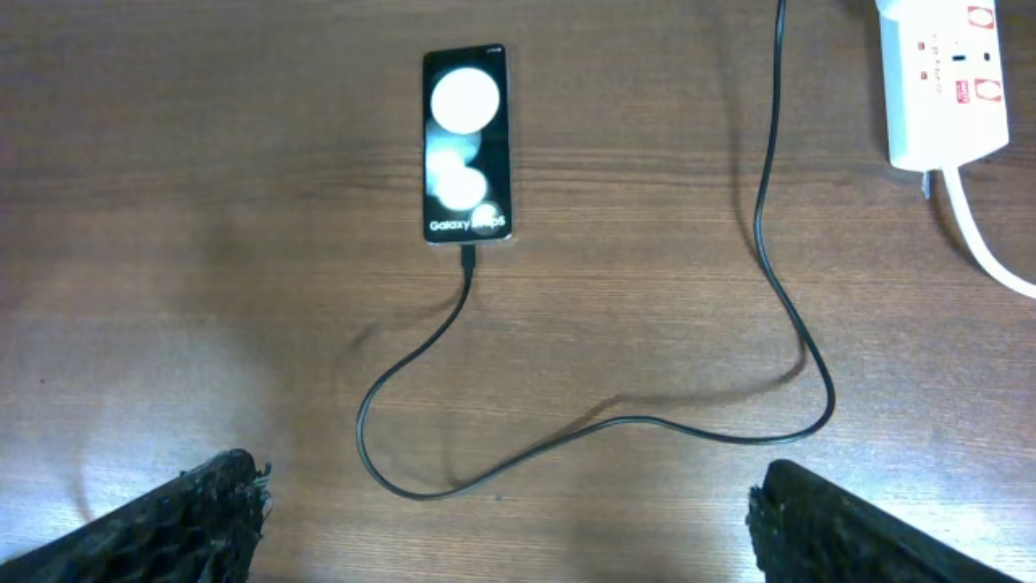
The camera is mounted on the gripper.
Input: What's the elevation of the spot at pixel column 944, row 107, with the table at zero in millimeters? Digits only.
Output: 27
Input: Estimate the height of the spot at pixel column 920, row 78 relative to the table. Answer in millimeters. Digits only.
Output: 27
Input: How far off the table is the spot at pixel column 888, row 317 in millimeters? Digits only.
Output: 0
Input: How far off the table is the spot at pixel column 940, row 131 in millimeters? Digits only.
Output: 25
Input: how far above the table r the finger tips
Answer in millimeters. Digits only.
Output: 298
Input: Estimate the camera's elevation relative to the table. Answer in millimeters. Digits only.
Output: 396
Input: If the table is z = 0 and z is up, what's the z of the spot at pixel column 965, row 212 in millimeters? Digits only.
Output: 19
